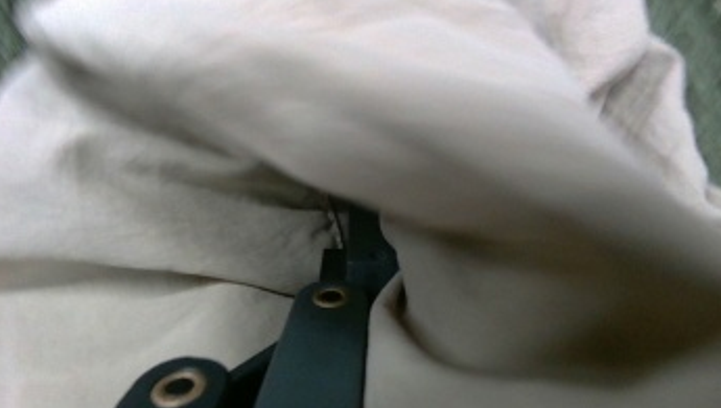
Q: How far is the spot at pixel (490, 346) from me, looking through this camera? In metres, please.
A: 0.070 m from the camera.
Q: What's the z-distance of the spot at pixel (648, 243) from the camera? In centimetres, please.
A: Approximately 7.2 cm.
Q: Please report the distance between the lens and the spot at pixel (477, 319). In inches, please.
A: Roughly 2.9 in.
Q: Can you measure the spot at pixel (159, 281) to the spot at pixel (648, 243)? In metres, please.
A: Best guess: 0.113 m.
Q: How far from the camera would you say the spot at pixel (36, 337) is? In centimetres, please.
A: Its depth is about 12.1 cm.
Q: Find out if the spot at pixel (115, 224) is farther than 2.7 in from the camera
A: Yes
